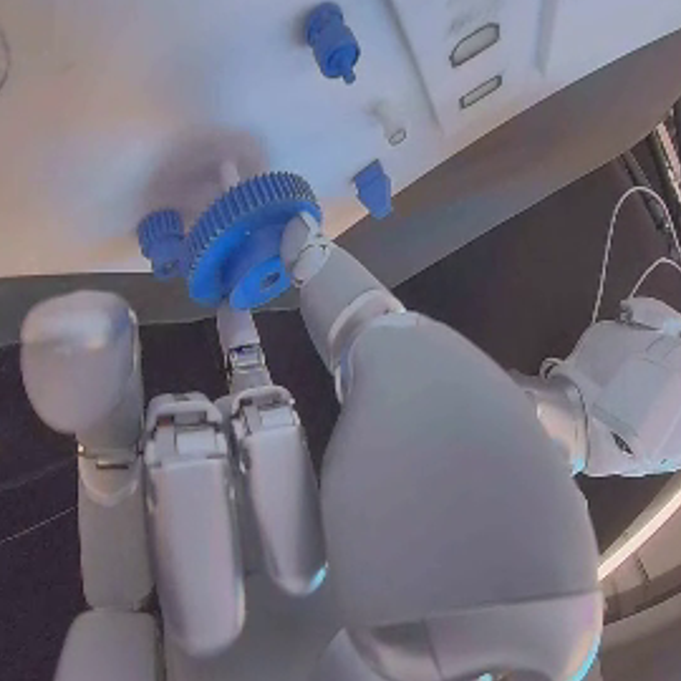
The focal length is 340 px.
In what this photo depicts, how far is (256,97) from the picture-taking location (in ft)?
0.37

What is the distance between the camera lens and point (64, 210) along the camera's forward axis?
0.10 m

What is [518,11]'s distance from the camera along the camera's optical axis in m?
0.11

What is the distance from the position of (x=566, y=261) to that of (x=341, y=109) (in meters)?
0.60

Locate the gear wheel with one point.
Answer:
(250, 235)

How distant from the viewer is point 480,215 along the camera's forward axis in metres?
0.45

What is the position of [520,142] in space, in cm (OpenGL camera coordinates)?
(15.9, 14.2, -25.8)

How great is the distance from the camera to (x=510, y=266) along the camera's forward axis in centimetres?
60.1

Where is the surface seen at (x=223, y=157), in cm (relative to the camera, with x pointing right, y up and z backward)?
(-5.0, 6.3, -13.3)

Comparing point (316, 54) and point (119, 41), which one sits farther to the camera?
point (316, 54)

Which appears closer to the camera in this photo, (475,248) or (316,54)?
(316,54)

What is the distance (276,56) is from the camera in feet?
0.33

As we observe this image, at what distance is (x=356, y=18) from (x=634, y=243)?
0.72 metres

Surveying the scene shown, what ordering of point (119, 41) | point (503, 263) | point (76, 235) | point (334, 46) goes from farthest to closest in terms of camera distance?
1. point (503, 263)
2. point (76, 235)
3. point (334, 46)
4. point (119, 41)

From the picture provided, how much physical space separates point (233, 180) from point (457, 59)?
10.7 centimetres

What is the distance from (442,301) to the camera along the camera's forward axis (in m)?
0.67

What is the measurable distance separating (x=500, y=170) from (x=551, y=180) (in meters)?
0.20

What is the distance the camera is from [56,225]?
4.18 inches
